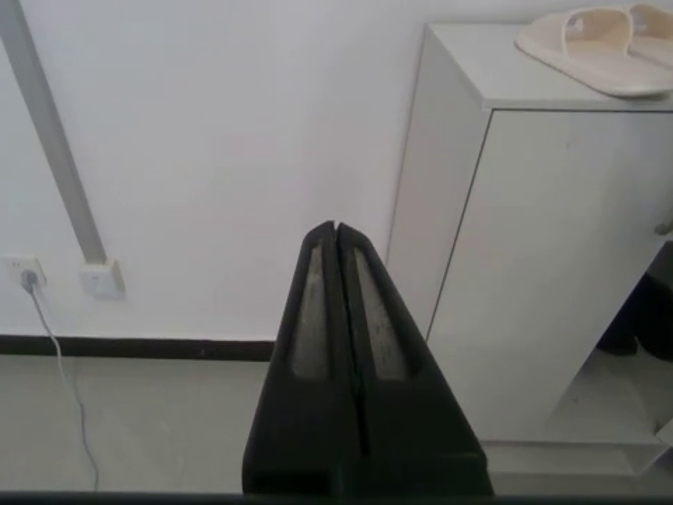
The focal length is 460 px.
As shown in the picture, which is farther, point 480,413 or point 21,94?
point 480,413

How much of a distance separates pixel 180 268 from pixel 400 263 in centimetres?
41.6

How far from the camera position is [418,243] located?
66.2 cm

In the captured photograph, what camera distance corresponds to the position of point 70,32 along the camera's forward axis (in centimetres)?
59.7

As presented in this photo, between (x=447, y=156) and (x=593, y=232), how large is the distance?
185mm

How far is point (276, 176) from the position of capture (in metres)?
0.755

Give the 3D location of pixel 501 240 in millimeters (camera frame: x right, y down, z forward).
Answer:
(183, -13, 529)

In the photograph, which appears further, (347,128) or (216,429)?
(216,429)

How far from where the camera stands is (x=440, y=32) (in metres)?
0.589

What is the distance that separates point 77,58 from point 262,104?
0.267m

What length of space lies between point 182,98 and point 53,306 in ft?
1.770

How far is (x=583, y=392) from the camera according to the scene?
0.919 m

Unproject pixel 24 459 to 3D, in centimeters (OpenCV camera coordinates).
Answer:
(-61.0, 40.5, 83.5)

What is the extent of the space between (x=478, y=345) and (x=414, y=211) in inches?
8.28

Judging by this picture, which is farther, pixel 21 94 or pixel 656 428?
pixel 656 428

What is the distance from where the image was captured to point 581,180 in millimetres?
490

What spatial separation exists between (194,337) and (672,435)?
3.017 feet

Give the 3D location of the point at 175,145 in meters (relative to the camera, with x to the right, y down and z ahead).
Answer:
(-0.254, -0.169, 0.706)

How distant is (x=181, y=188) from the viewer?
29.66 inches

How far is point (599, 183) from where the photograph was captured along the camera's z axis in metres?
0.495

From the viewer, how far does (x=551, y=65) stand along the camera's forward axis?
19.38 inches
